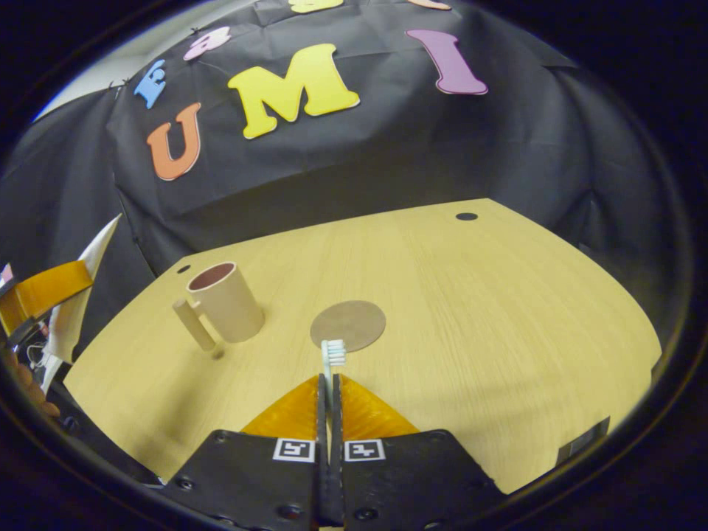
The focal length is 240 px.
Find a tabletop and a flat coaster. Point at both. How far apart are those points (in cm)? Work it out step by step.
Tabletop: at (449, 295), depth ≈ 28.2 cm
Flat coaster: at (348, 325), depth ≈ 28.5 cm
Offset across the image ≈ 13.9 cm
Depth offset = 28.5 - 28.2 = 0.3 cm
Distance = √(offset across the image² + depth offset²) = √(13.9² + 0.3²) = 13.9 cm
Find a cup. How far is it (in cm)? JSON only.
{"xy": [226, 301], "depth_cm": 26.7}
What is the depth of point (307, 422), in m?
0.086
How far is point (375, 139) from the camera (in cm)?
50.9
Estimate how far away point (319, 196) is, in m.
0.635
